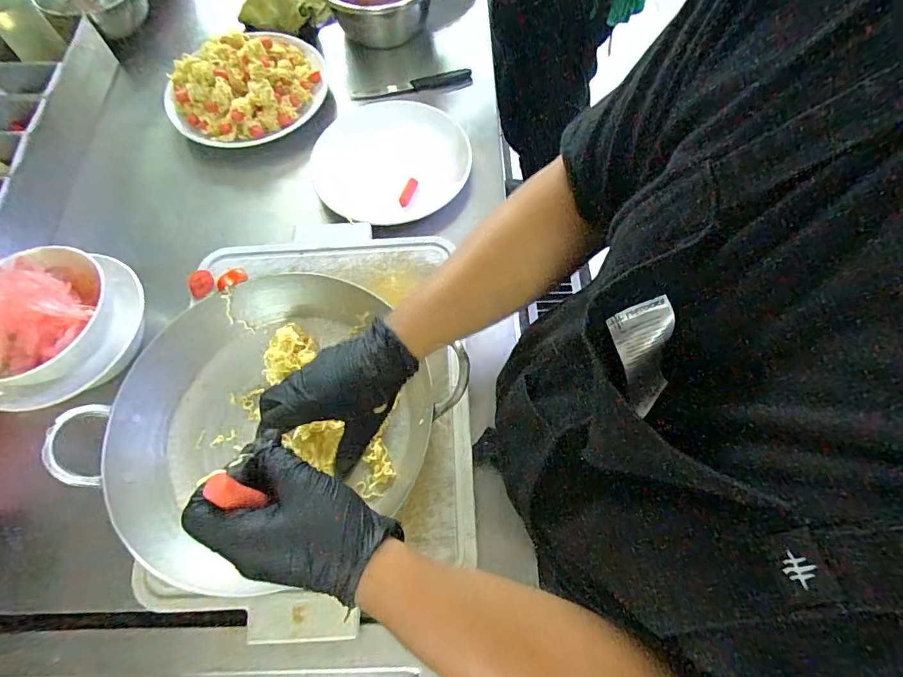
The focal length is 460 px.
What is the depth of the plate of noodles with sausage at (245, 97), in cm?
74.2
